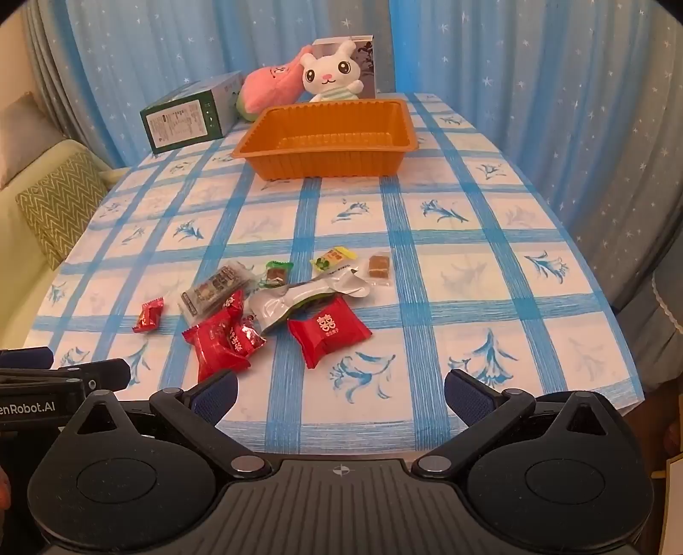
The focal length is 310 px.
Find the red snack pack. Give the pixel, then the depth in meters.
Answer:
(327, 331), 0.265 meters

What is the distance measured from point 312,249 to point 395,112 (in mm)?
345

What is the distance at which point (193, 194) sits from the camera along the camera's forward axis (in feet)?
1.595

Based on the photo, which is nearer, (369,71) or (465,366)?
(465,366)

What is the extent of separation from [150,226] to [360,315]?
0.378 m

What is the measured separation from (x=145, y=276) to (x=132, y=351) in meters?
0.120

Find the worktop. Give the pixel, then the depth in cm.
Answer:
(491, 265), 32.8 cm

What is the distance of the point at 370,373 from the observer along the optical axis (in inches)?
10.36

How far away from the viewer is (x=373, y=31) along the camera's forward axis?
635mm

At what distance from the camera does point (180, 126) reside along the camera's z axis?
603mm

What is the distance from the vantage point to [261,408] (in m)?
0.249

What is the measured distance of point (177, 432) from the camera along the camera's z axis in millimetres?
66

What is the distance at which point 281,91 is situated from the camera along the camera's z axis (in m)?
0.626

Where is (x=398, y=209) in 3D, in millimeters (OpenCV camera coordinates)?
(75, -113, 404)

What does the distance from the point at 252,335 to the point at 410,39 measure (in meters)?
0.893

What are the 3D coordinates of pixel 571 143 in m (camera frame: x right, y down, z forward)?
(0.732, -0.482, 0.731)

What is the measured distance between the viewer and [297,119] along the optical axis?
0.545 meters

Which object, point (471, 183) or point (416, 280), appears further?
point (471, 183)

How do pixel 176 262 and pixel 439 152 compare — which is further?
pixel 439 152
